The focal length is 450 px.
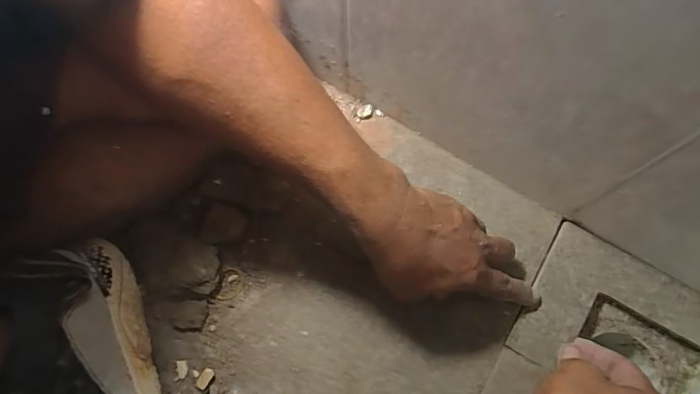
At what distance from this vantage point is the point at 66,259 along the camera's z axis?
1.165 feet

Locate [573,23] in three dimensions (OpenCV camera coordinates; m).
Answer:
(0.125, -0.097, 0.263)

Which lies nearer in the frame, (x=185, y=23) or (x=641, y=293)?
(x=185, y=23)

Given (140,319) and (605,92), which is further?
(140,319)

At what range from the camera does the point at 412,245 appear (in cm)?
32.5

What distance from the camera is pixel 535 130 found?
14.26 inches

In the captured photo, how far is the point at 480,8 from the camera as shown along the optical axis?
0.291 m

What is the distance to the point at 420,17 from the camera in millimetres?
329

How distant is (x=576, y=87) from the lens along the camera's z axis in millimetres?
301

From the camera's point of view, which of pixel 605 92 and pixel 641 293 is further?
pixel 641 293

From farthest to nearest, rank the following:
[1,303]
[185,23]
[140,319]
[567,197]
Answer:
[567,197] → [140,319] → [1,303] → [185,23]

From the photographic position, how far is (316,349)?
409 mm

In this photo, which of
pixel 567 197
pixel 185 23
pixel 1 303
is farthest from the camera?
pixel 567 197

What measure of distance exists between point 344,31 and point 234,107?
154 millimetres

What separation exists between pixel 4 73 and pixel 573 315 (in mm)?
514

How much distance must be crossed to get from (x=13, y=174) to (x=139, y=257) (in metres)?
0.119

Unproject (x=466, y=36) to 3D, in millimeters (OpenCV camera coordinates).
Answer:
(79, -109, 317)

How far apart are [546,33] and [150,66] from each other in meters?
0.241

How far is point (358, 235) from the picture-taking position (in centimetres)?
32.0

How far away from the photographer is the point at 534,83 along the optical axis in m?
0.320

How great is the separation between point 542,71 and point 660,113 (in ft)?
0.237

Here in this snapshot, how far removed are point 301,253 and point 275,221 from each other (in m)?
0.041

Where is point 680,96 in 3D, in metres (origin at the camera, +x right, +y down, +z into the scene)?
(0.185, -0.056, 0.264)
